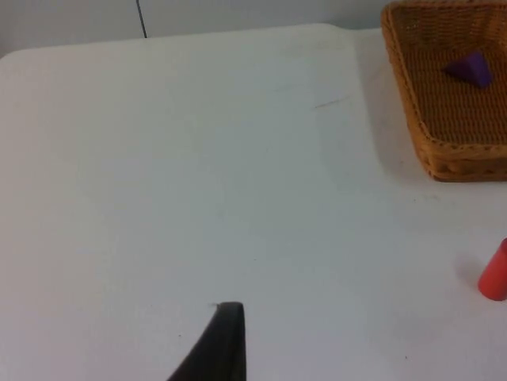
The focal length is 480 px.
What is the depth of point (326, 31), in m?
0.74
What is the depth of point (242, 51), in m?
0.72
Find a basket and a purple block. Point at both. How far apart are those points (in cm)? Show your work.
Basket: at (456, 119), depth ≈ 59.6 cm
Purple block: at (470, 69), depth ≈ 63.3 cm
Gap in the image plane ≈ 7.8 cm
Depth gap = 63.3 - 59.6 = 3.7 cm
Distance = sqrt(gap in the image plane^2 + depth gap^2) = sqrt(7.8^2 + 3.7^2) = 8.6 cm
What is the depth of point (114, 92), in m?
0.66
